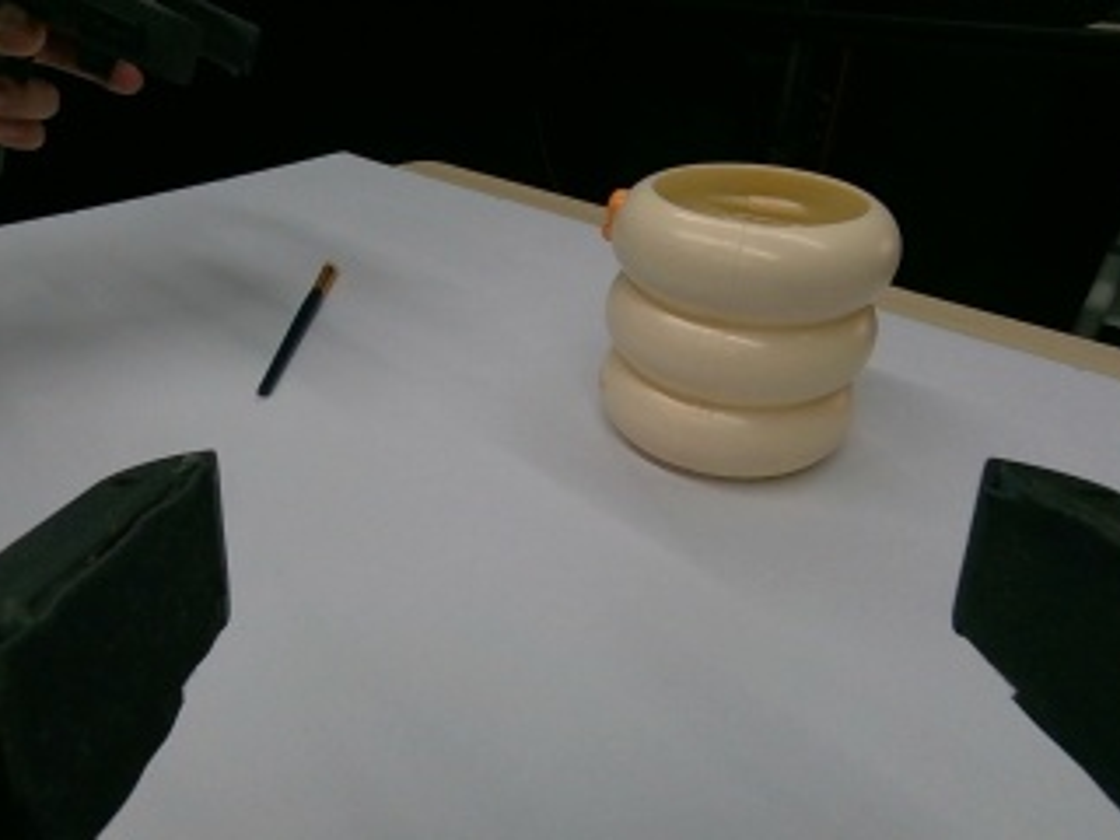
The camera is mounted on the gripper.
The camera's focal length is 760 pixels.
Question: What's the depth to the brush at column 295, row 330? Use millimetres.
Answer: It's 396 mm away.

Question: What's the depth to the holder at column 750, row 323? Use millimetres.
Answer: It's 256 mm away.

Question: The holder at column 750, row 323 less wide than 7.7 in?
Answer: yes

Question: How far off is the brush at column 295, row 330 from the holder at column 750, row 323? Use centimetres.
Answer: Estimated: 23.9 cm.

